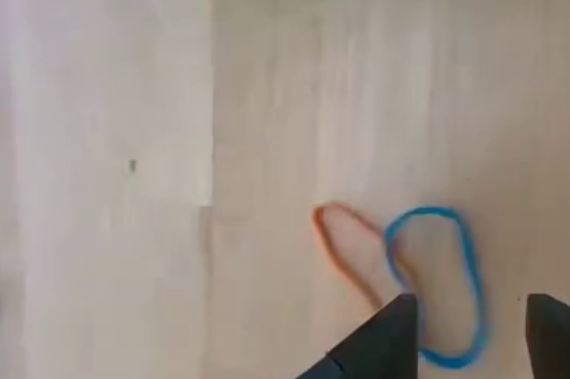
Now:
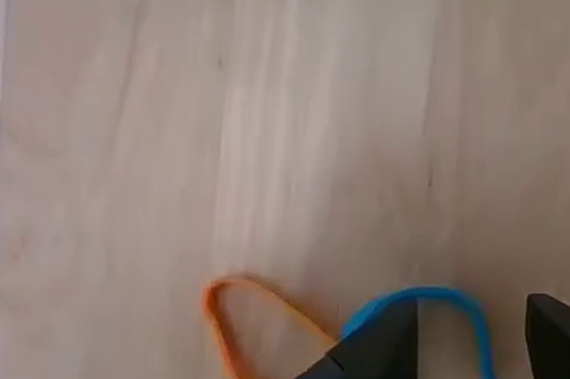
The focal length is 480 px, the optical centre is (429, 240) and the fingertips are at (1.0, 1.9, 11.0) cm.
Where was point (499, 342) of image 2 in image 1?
[478, 244]
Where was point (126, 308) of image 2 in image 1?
[275, 222]
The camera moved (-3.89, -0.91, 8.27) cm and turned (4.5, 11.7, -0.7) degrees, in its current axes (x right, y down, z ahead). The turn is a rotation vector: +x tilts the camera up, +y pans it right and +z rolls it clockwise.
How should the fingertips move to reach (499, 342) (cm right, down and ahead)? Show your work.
Match in image 1: (478, 244)
Lens distortion: small
Without the rotation = (478, 244) rotated by (-4.5, -11.7, 0.7) degrees = (379, 282)
Shift in x = 379 - 499 = -120 px
Pixels from centre = 379 - 429 = -50 px
Depth = (focal length · move right - pixels from centre · move ahead) / shift = (480 · (-3.89) - (-50) · 8.27) / (-120) = (-1867.2 - (-413.5)) / (-120) = -1453.7 / (-120) = 12.1 cm
Right of the camera = (x - centre x) · depth / focal length = (499 - 429) · 12.1 / 480 = 1.8 cm
Down from the camera = (y - centre y) · depth / focal length = (342 - 240) · 12.1 / 480 = 2.6 cm
Offset = (right, down, depth) - fingertips = (1.8, 2.6, 12.1) - (1.0, 1.9, 11.0) = (0.8, 0.7, 1.1) cm
Between the fingers? maybe
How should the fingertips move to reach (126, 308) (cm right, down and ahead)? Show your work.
Match in image 1: (275, 222)
Lens distortion: small
Without the rotation = (275, 222) rotated by (-4.5, -11.7, 0.7) degrees = (158, 257)
Shift in y = 257 - 308 = -51 px
Pixels from centre = 257 - 240 = 17 px
Depth = (focal length · move down - pixels from centre · move ahead) / shift = (480 · (-0.91) - 17 · 8.27) / (-51) = (-436.8 - 140.59) / (-51) = -577.39 / (-51) = 11.3 cm
Right of the camera = (x - centre x) · depth / focal length = (126 - 429) · 11.3 / 480 = -7.1 cm
Down from the camera = (y - centre y) · depth / focal length = (308 - 240) · 11.3 / 480 = 1.6 cm
Offset = (right, down, depth) - fingertips = (-7.1, 1.6, 11.3) - (1.0, 1.9, 11.0) = (-8.1, -0.3, 0.3) cm
Between the fingers? no
